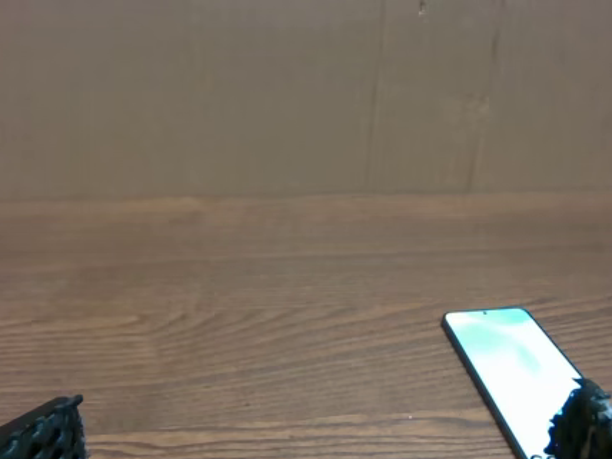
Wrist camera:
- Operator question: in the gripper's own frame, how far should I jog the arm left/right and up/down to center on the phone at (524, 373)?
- Right: 0.155 m, down: 0.146 m.
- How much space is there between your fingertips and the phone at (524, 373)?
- 0.285 m.
